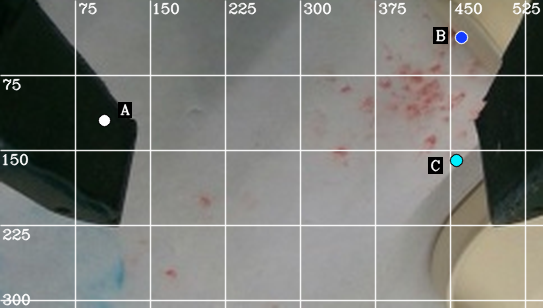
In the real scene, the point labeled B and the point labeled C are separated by 1.8 in, point to point.
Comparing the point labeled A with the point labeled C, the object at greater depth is the point labeled C.
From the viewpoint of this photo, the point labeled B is 5.7 in away.
